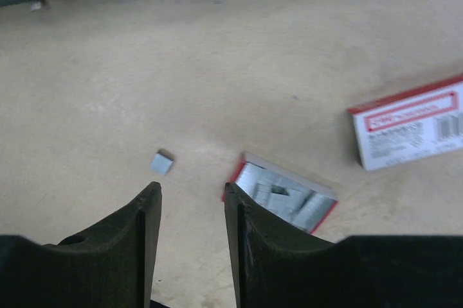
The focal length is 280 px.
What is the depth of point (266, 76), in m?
0.17
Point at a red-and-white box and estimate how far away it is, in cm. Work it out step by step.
Location: (409, 123)
Edges: (405, 91), (422, 157)
Apparent size = √((422 - 405)² + (157 - 91)²) = 68 px
Physical size ≈ 3.9 cm
Depth = focal length · physical size / apparent size = 280 · 3.9 / 68 = 16.1 cm
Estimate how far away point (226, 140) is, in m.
0.19
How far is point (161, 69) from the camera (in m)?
0.17
